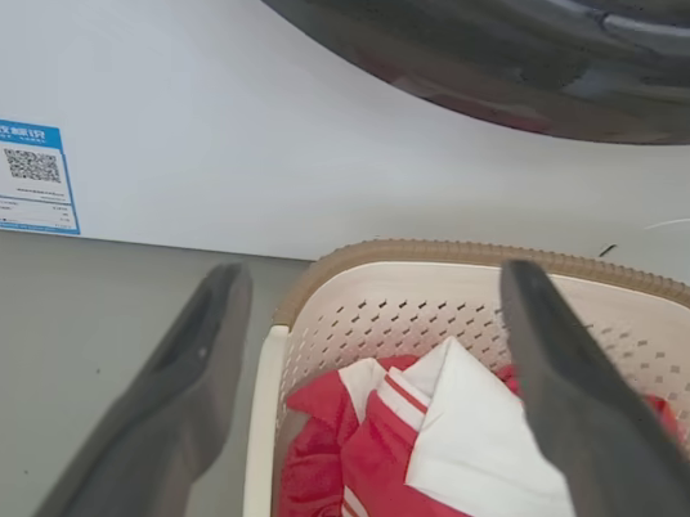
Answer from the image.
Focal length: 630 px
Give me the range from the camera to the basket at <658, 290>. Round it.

39cm

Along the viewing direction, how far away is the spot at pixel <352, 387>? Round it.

38cm

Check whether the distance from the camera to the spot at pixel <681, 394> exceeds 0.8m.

no

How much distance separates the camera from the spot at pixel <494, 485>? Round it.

34cm

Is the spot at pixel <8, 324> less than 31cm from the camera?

no

